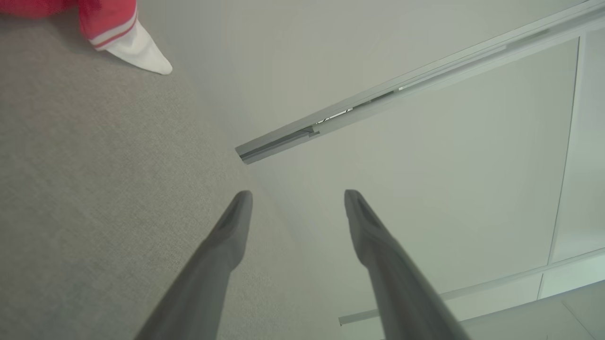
Query: Out of pixel <471, 300> and pixel <181, 229>, which is closer in? Tell me briefly.
Result: pixel <181, 229>
Query: How far does the camera sit from pixel <278, 132>? Tell me briefly.
Result: Maybe 27.0 inches.
Query: Estimate, in the real 3D scene, the distance from pixel <555, 218> to pixel <278, 132>. Tell me briefly.
Result: The distance is about 42.4 inches.
Query: Okay, pixel <59, 160> versus pixel <555, 218>: which one's closer to the camera? Tell me briefly.
Result: Pixel <59, 160> is closest.
Query: Camera-to-pixel <168, 12> range? Tell me briefly.
Result: 20.7 inches.
Query: What's the 3D distance pixel <59, 160> to pixel <346, 127>? Tell me briefly.
Result: My estimate is 24.7 inches.
